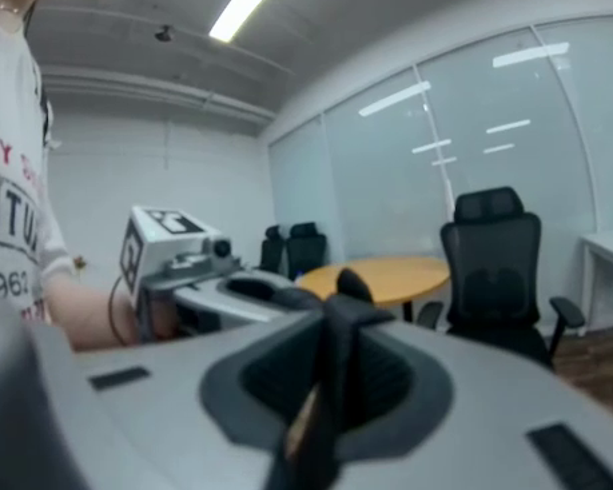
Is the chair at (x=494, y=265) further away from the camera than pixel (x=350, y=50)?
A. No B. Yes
A. No
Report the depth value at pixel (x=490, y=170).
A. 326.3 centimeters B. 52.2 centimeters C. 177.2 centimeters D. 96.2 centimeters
D. 96.2 centimeters
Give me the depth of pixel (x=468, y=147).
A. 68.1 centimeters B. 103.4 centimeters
B. 103.4 centimeters
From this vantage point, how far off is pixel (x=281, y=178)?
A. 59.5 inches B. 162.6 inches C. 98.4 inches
C. 98.4 inches
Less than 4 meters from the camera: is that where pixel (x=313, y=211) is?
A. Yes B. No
A. Yes
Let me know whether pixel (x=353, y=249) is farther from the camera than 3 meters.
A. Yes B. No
B. No
